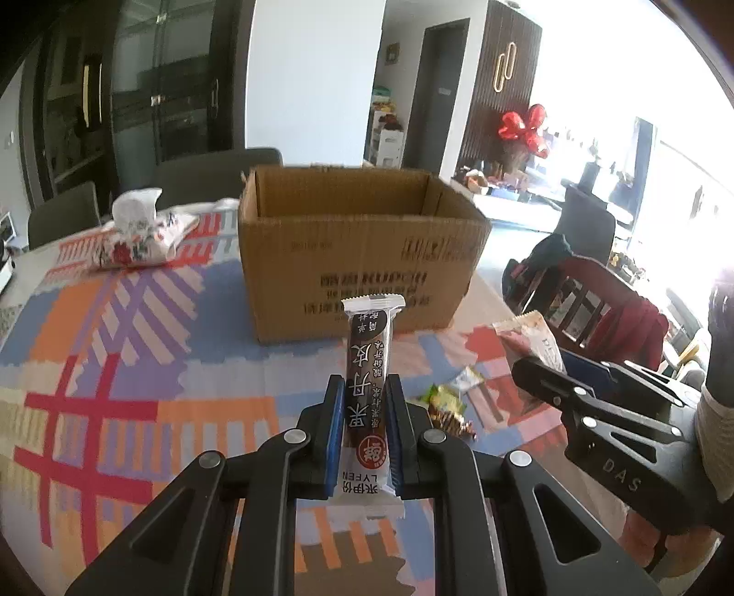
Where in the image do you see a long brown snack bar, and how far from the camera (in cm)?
[368, 362], 12.1 cm

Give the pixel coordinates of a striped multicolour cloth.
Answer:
(115,358)

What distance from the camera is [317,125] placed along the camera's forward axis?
1.114 meters

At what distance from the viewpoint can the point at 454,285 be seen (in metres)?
0.286

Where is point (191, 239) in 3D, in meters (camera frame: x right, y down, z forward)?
(-0.312, -0.132, 0.433)

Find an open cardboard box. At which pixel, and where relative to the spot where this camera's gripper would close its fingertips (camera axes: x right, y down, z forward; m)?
[363, 248], offset (0.000, -0.087, 0.096)

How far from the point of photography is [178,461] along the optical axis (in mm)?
181

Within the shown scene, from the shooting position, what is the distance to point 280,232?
19.9 cm

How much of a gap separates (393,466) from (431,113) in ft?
11.004

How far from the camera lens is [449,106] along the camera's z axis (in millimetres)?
2124

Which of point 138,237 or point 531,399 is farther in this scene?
point 138,237

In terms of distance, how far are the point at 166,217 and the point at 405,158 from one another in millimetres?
3370

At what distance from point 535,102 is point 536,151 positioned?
606 mm

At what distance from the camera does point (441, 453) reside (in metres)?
0.070

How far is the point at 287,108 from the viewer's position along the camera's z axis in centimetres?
101.1

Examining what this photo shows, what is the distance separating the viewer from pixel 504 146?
2.043 metres

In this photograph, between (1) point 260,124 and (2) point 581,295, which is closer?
(2) point 581,295

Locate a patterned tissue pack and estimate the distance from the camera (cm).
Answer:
(138, 229), 34.0 cm

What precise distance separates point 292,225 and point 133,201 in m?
0.380

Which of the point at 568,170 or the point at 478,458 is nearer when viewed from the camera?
the point at 478,458

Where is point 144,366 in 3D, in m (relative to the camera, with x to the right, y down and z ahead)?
(-0.245, 0.061, 0.241)
